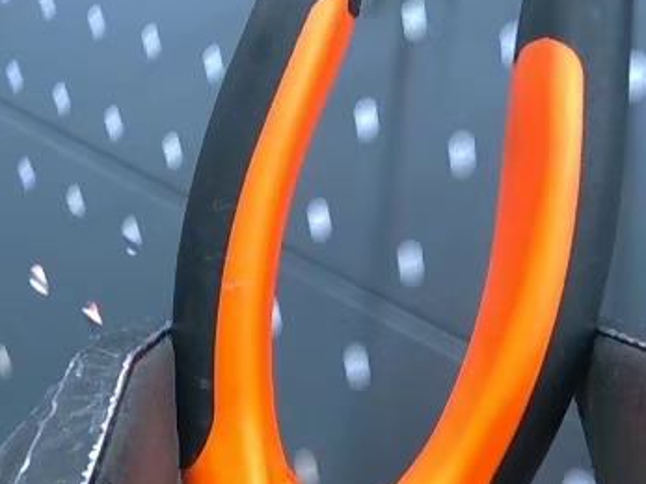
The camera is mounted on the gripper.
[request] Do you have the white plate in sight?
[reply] no
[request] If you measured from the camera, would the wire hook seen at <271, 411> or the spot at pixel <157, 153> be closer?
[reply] wire hook not visible
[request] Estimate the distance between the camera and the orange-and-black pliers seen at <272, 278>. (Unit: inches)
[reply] about 3.6 inches
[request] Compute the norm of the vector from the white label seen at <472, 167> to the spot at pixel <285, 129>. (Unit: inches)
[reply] not visible
